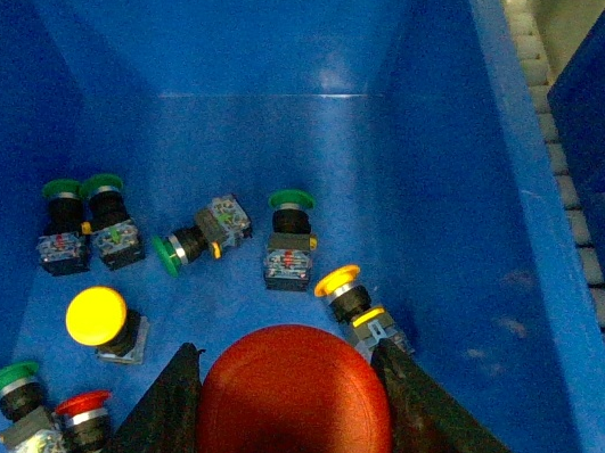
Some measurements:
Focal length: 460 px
Q1. Planning a pinch grasp on the yellow button at column 97, row 311: how wide is it?
A1. around 1.5in

Q2. How far into the scene is the yellow button at column 97, row 311, counting from the camera?
A2. around 11.4in

